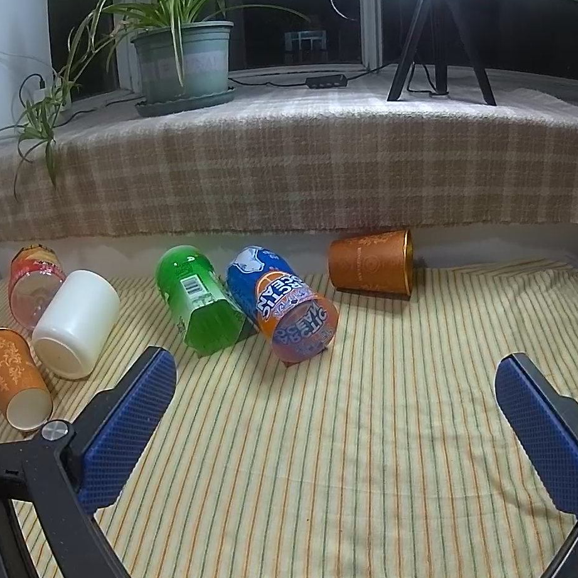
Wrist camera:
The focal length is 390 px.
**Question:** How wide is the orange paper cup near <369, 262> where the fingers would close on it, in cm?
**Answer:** 5.8 cm

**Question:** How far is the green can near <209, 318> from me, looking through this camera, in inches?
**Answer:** 13.0 in

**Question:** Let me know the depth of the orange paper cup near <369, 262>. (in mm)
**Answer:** 398 mm

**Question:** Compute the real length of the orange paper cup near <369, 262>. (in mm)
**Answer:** 88 mm

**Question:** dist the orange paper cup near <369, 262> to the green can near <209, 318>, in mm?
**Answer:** 170 mm

